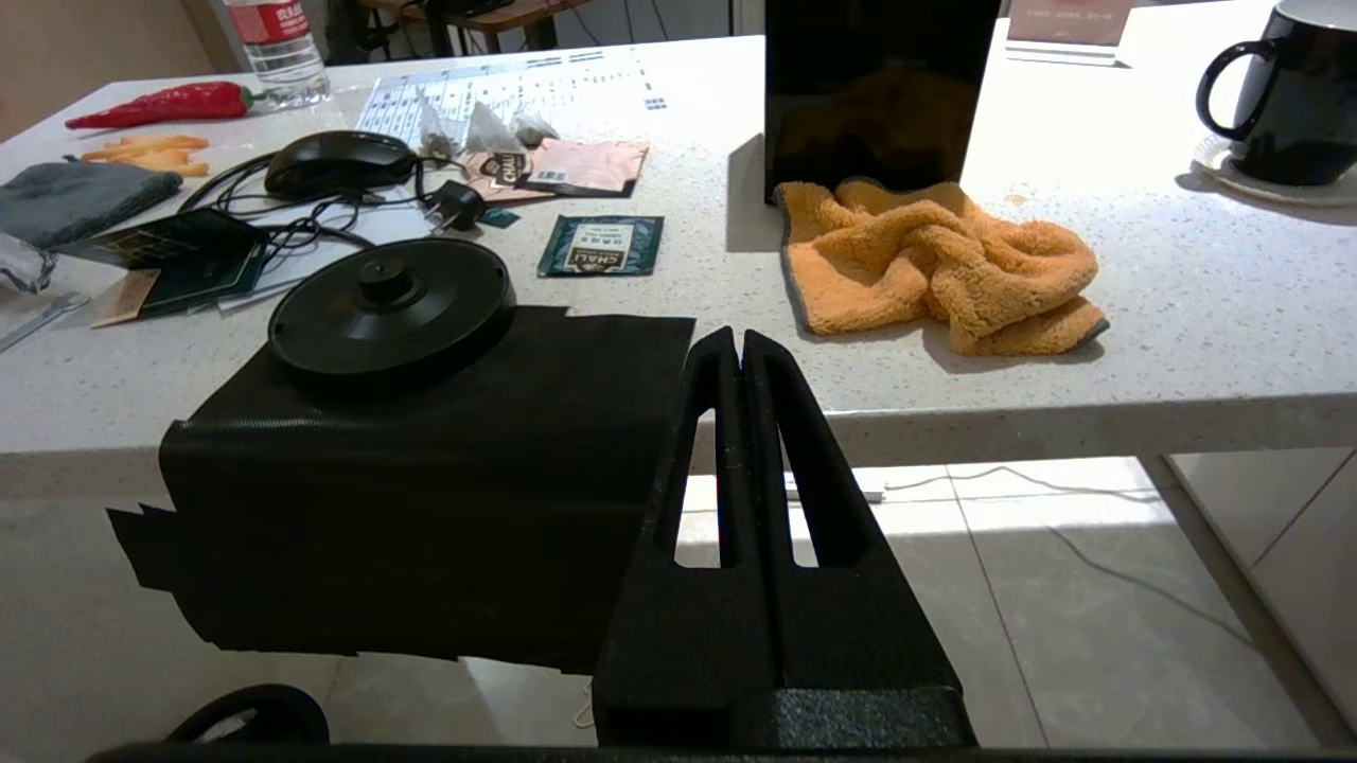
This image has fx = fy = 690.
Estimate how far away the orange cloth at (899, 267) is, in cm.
36.5
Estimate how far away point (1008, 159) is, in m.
0.513
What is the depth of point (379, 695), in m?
1.131
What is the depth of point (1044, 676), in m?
1.073
